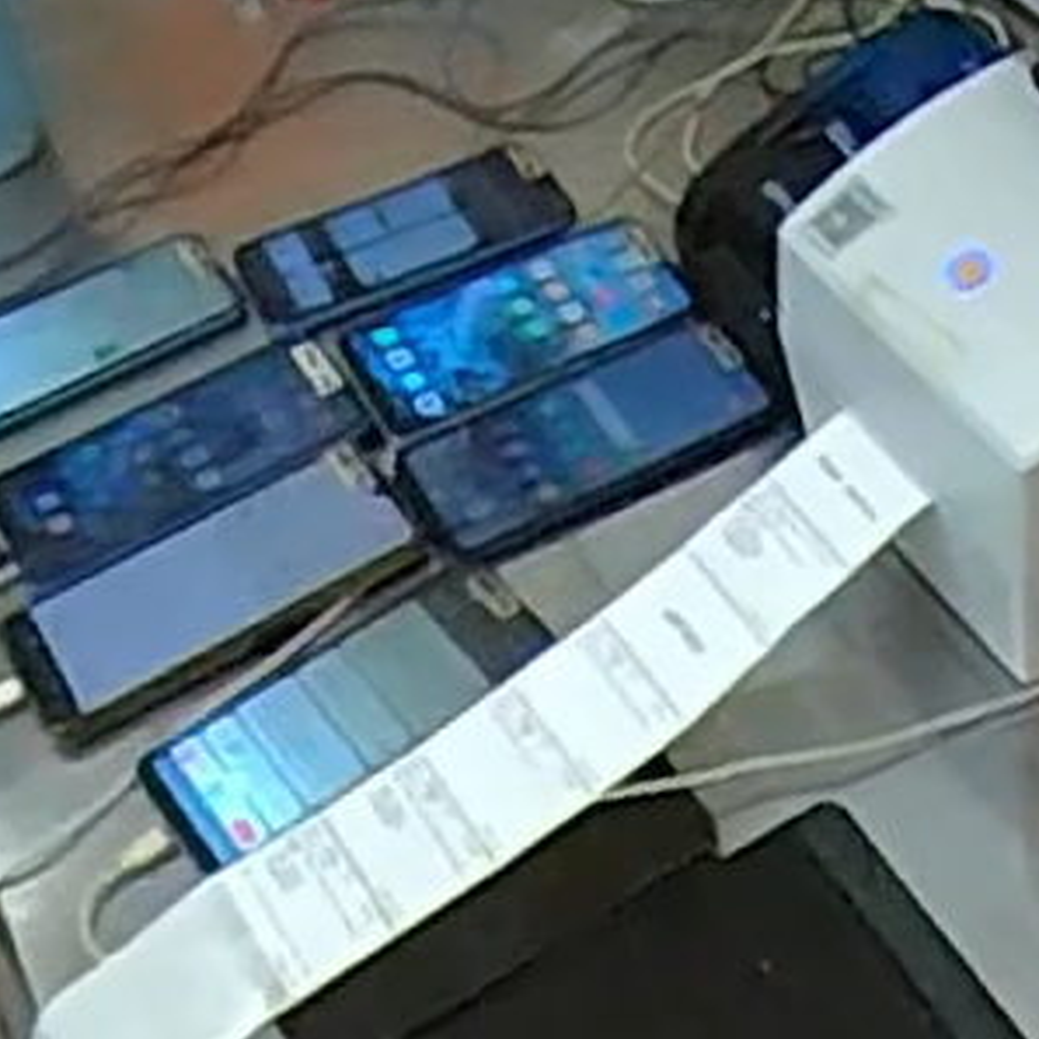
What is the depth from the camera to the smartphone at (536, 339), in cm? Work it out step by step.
Edge pixels: (364, 391), (665, 260)
True size across the view ≈ 15.7 cm
Size in the image = √((665 − 364)² + (391 − 260)²) = 328 px
Focal length ≈ 2110 px
Distance = focal length × true size ÷ size in the image = 2110 × 15.7 ÷ 328 = 101.0 cm
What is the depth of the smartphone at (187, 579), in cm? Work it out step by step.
Edge pixels: (29, 689), (389, 495)
True size across the view ≈ 17.4 cm
Size in the image = √((389 − 29)² + (689 − 495)²) = 409 px
Distance = focal length × true size ÷ size in the image = 2110 × 17.4 ÷ 409 = 89.8 cm
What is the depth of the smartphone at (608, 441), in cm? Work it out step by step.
Edge pixels: (418, 521), (751, 373)
True size across the view ≈ 16.5 cm
Size in the image = √((751 − 418)² + (521 − 373)²) = 364 px
Distance = focal length × true size ÷ size in the image = 2110 × 16.5 ÷ 364 = 95.6 cm
